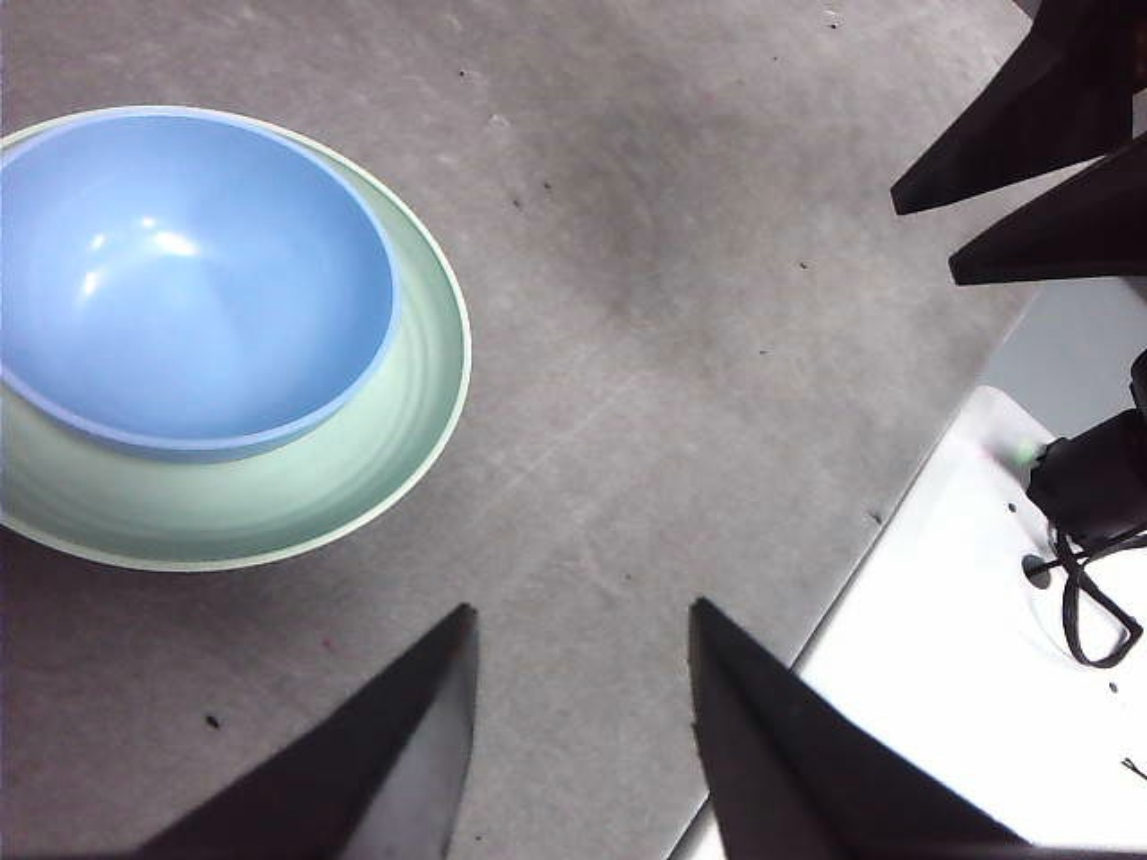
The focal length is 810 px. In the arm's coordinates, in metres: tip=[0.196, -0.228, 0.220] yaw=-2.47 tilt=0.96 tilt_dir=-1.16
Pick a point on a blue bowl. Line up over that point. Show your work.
Blue bowl: pixel (201, 282)
Where the gripper would land: (397, 808)
Gap right in the image ≈ -0.101 m
Gap up in the image ≈ 0.180 m
Image right, in the arm's axes = (cos(yaw), sin(yaw)) = (cos(-2.47), sin(-2.47)) = (-0.783, -0.622)
Image up, in the arm's axes = (-sin(yaw), cos(yaw)) = (0.622, -0.783)
Move = gap right × image right + gap up × image up = -0.101 × (-0.783, -0.622) + 0.180 × (0.622, -0.783) = (0.191, -0.078) m
Goal = tip + move = (0.196, -0.228) + (0.191, -0.078) = (0.387, -0.306) m
Length of the move = √(0.191² + (-0.078)²) = 0.206 m
Lined up to begin with (within 0.02 m)? 0.206 ≥ 0.02, so no
